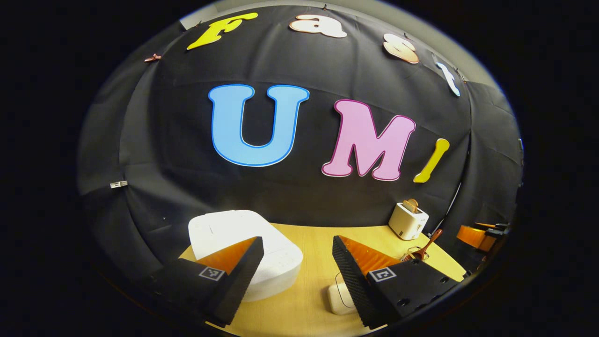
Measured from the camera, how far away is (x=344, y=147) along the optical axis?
1.620 feet

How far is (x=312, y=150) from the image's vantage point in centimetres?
49.6

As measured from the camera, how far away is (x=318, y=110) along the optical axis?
17.19 inches

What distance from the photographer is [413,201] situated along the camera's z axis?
618 millimetres

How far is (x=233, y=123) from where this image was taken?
1.429 feet

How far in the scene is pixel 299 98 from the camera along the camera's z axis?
41.5 centimetres

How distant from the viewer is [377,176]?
21.78 inches

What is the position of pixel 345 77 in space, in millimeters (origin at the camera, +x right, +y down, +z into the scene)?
(154, -358, 389)

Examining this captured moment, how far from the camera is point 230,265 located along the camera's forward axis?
82 millimetres

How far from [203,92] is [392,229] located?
3.848ft

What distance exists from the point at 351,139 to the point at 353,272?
47.3cm

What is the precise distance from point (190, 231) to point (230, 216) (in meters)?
0.159

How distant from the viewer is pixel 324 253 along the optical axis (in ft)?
1.684

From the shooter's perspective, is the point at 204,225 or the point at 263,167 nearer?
the point at 204,225

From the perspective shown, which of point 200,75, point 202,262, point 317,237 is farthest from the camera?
point 317,237

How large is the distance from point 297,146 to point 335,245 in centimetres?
40.1

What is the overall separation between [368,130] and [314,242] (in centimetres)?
55.2

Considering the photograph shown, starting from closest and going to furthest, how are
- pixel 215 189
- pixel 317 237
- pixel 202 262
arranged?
pixel 202 262, pixel 215 189, pixel 317 237

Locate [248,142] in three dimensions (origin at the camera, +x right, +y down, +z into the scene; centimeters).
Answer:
(-16.8, -11.4, 47.0)

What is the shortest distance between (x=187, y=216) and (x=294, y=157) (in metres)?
0.625

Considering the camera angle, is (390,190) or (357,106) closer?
(357,106)

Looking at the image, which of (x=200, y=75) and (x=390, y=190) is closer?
(x=200, y=75)

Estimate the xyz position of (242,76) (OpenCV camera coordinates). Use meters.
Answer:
(-0.184, -0.356, 0.372)
